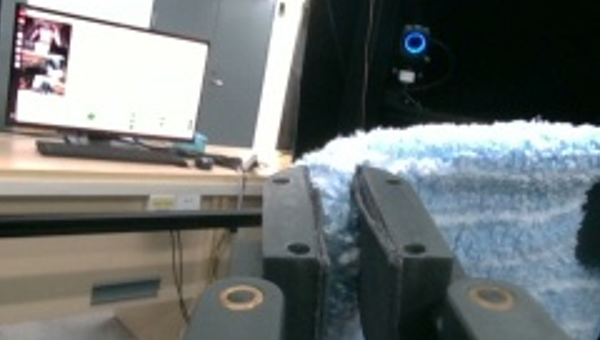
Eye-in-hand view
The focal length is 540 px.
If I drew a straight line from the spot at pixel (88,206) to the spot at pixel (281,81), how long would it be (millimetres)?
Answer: roughly 3819 millimetres
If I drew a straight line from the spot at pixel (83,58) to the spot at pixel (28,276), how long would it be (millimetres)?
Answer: roughly 677 millimetres
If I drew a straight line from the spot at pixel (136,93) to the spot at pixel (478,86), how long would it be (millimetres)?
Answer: roughly 1058 millimetres
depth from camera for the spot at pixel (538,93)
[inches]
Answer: roughly 51.3 inches
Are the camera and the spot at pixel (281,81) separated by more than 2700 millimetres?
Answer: yes
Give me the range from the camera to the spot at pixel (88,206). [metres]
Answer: roughly 1.397 metres
